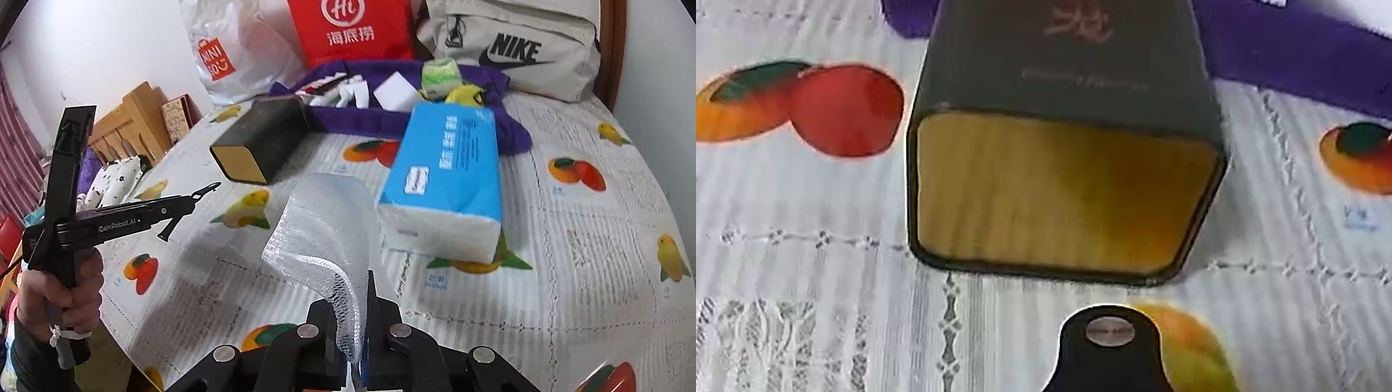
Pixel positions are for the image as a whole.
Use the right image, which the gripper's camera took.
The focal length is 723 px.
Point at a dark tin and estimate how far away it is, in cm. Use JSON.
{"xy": [1068, 96], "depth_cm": 17.1}
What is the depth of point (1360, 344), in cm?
22.3
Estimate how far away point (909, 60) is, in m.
0.265
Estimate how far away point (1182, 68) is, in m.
0.187
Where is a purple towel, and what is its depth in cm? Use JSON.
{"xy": [1352, 50], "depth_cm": 28.3}
